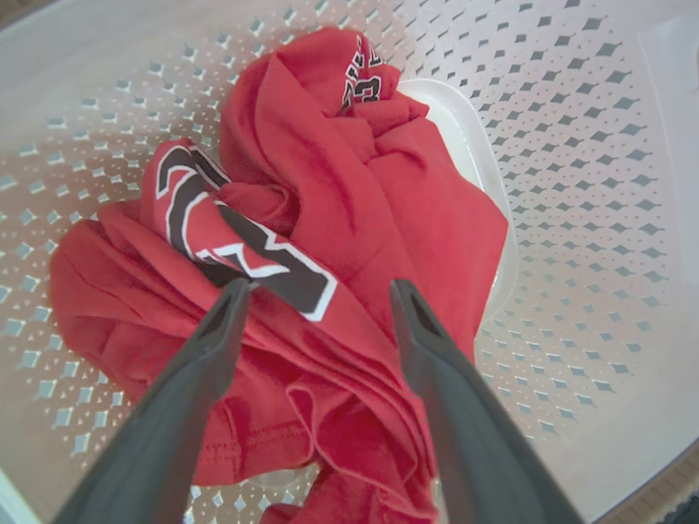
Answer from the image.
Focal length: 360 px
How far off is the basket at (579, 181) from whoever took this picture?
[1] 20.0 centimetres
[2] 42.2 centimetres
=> 1
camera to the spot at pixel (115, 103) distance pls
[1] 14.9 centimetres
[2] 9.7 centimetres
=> 1
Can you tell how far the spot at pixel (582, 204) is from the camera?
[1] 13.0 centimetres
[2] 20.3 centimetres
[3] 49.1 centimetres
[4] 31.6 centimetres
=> 2
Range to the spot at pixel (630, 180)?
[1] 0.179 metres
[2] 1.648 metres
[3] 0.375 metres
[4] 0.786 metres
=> 1
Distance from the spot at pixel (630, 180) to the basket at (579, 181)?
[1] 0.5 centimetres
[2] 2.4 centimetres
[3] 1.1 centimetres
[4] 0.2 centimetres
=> 2
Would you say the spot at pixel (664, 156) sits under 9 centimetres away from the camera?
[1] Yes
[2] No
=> 2
